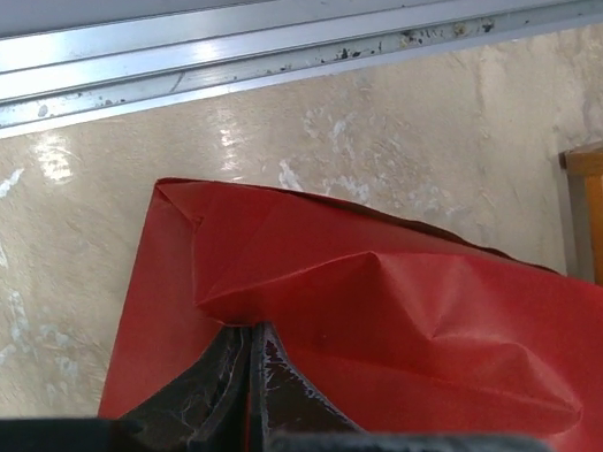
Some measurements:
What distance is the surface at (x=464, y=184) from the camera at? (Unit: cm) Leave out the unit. 24.3
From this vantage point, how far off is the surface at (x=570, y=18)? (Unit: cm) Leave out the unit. 29.4
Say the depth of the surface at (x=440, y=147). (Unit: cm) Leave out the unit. 23.6
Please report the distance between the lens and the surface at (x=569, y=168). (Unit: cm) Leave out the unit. 25.7
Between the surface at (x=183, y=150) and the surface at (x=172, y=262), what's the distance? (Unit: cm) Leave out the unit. 4.3
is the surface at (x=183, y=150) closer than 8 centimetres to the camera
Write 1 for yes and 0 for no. 0
